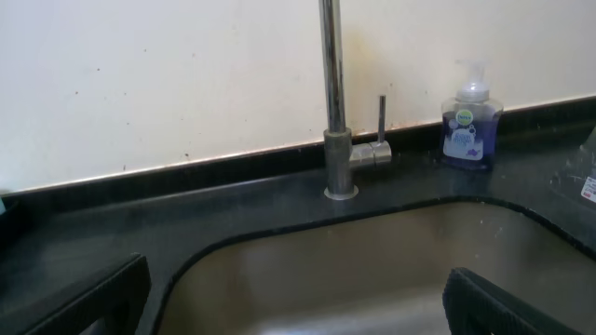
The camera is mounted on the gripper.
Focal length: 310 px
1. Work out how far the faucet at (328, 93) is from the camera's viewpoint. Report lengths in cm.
39.4 cm
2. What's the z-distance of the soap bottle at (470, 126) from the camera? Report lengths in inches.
18.0 in
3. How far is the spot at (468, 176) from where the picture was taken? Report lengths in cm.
45.5 cm
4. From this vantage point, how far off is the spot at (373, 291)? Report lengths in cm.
46.4 cm
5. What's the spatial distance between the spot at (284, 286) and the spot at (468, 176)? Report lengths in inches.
12.5 in
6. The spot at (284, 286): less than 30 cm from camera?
No
